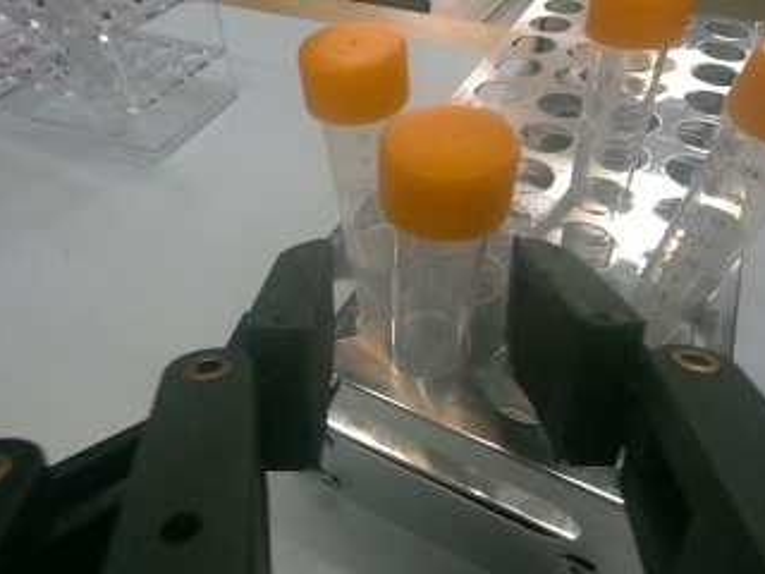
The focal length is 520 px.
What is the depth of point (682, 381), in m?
0.066
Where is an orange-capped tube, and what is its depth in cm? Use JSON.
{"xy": [450, 144], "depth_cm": 6.4}
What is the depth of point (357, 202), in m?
0.100
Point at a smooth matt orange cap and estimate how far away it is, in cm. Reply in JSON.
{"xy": [352, 58], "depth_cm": 9.3}
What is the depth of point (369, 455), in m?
0.134
